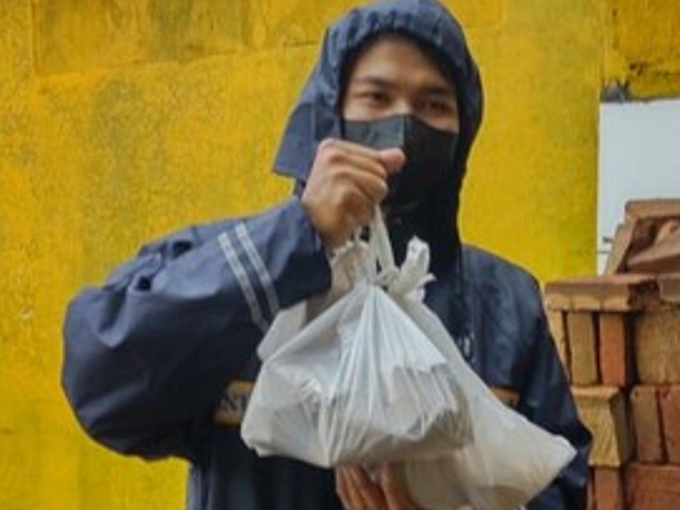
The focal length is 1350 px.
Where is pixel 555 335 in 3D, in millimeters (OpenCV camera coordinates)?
(418, 155, 2593)

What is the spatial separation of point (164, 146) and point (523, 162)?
1612mm

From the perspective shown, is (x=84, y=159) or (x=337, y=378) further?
(x=84, y=159)

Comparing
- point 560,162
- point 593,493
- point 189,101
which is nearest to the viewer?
point 593,493

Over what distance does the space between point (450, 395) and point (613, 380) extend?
0.97m

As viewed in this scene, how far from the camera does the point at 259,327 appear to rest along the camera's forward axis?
1674 millimetres

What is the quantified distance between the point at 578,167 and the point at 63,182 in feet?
7.83

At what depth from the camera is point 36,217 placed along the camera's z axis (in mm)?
5385

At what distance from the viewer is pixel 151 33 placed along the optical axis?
4899 millimetres

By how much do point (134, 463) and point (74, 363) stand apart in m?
3.36

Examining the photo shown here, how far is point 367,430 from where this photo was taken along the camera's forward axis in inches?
62.2

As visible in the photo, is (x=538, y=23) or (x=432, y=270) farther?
(x=538, y=23)

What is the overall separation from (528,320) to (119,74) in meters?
3.28

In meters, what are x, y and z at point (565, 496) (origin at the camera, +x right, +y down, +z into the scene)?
(0.33, 0.35, 1.95)

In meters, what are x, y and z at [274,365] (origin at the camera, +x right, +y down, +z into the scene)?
(-0.08, 0.13, 1.65)

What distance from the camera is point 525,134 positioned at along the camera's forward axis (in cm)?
370

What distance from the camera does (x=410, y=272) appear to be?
176 centimetres

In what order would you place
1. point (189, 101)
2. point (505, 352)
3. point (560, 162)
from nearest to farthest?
1. point (505, 352)
2. point (560, 162)
3. point (189, 101)

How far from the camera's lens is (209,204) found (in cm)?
469

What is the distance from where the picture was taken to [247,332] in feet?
5.49

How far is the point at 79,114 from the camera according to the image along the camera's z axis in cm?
519

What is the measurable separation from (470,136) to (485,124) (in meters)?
1.78

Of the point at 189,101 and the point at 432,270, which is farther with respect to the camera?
the point at 189,101
